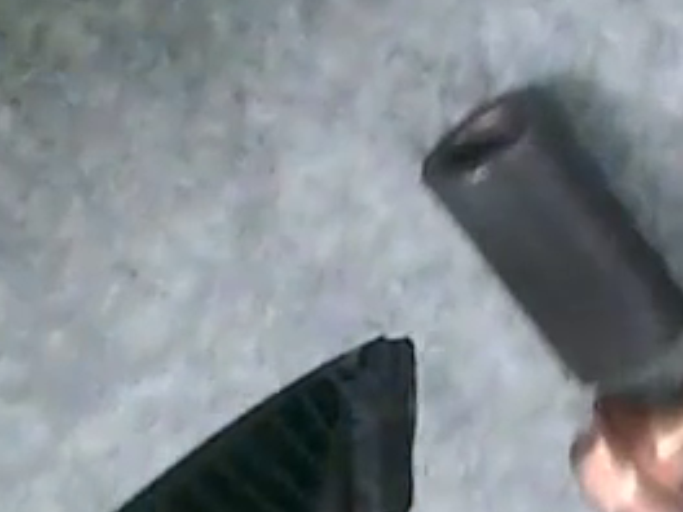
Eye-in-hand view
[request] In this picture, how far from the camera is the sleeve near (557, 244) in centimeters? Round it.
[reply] 14
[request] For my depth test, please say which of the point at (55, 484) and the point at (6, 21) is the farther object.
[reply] point at (55, 484)
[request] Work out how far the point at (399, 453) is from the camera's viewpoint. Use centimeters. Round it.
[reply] 12
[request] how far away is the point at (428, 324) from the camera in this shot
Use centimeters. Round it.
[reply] 16
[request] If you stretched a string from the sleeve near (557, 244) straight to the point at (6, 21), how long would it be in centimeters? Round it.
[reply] 7
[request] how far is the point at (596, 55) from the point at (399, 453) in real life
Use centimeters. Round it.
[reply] 5
